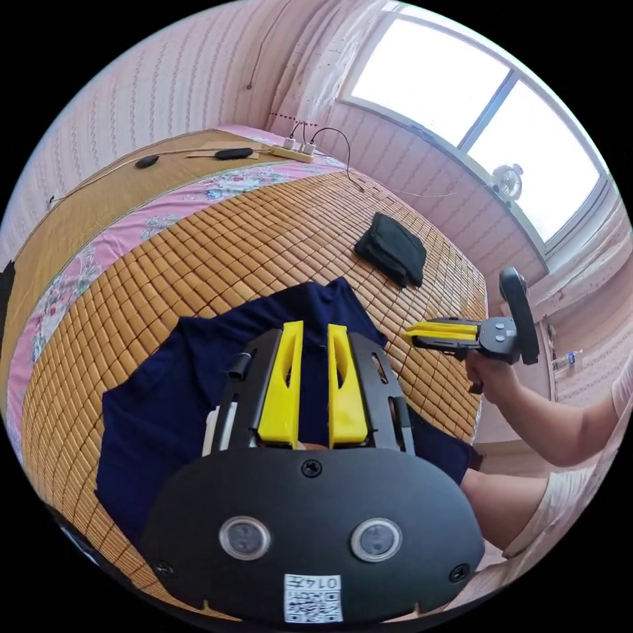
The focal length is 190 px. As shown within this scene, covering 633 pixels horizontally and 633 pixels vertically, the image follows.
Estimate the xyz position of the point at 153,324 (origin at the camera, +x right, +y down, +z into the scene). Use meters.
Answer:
(-0.256, 0.000, 0.222)

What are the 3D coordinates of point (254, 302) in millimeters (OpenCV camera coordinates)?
(-102, -35, 290)

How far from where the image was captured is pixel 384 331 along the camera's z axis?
0.352m

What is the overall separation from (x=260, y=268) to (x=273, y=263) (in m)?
0.027

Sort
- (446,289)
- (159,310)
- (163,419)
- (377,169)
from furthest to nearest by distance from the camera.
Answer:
(377,169), (446,289), (159,310), (163,419)

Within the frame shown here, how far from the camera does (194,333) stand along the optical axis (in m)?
0.240

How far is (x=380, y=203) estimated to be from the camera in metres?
0.656

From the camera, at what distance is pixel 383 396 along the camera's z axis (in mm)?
75

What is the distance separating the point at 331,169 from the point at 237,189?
52.6cm

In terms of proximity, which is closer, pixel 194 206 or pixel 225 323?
pixel 225 323

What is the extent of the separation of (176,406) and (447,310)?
64.3cm

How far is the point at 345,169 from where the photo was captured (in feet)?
2.487

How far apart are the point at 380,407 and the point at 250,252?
0.356 m

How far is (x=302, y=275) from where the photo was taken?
0.352 metres

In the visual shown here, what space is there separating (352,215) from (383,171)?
1.108 m

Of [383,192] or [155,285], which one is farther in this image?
[383,192]

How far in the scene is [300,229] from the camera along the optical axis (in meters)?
0.413

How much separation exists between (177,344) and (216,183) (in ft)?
1.652

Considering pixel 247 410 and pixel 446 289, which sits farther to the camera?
pixel 446 289

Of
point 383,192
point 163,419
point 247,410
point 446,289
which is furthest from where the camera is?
point 383,192

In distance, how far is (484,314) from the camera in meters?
0.559

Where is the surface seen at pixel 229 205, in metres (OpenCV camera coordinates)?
(-0.226, -0.300, 0.386)

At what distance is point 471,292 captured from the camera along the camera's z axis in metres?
0.586
